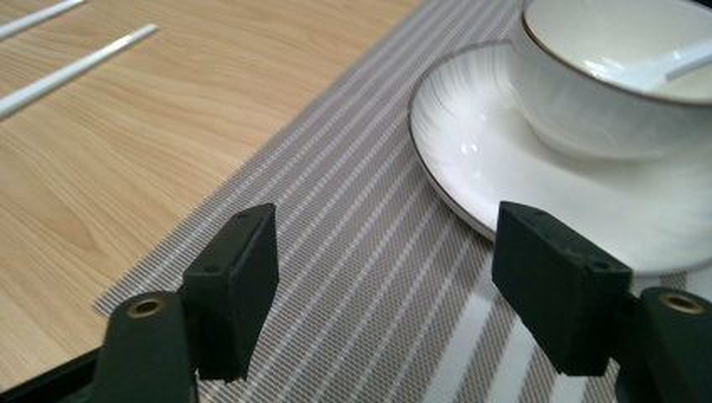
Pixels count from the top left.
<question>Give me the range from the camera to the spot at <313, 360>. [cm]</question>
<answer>16.0 cm</answer>
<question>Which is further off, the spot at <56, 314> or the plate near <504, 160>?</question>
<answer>The plate near <504, 160></answer>
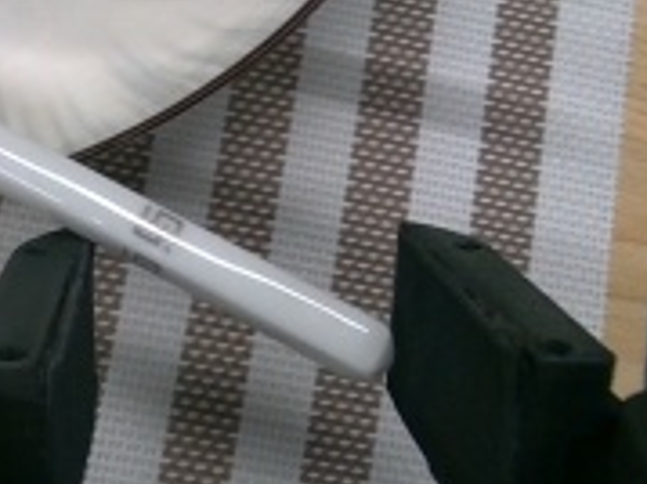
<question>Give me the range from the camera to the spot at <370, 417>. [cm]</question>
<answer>13.4 cm</answer>
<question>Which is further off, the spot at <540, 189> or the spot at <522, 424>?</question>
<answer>The spot at <540, 189></answer>
